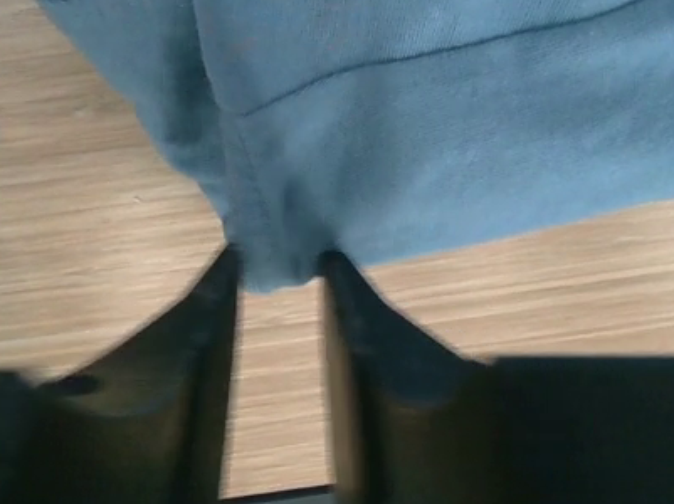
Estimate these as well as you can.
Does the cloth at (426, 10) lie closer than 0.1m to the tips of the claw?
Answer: Yes
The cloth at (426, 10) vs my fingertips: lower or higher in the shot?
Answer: Higher
